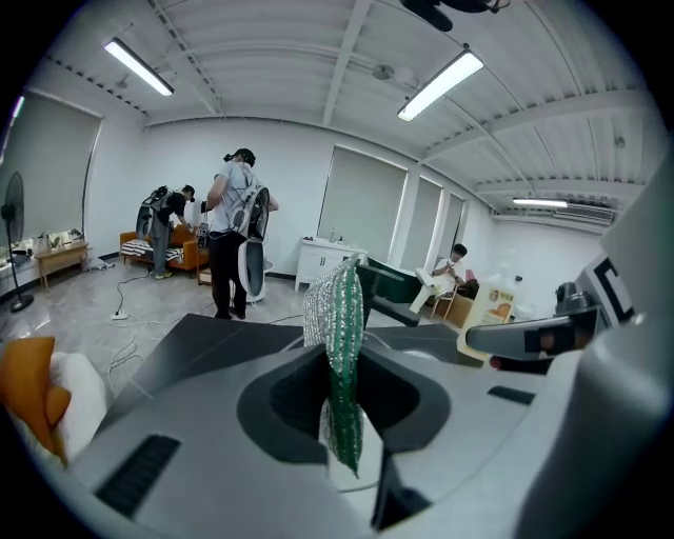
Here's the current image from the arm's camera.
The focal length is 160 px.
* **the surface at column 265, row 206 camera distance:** 111.1 cm
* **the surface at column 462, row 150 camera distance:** 190.7 cm
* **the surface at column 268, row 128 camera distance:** 201.2 cm
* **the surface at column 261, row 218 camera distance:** 111.7 cm
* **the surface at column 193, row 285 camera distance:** 161.6 cm
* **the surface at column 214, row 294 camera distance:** 105.7 cm
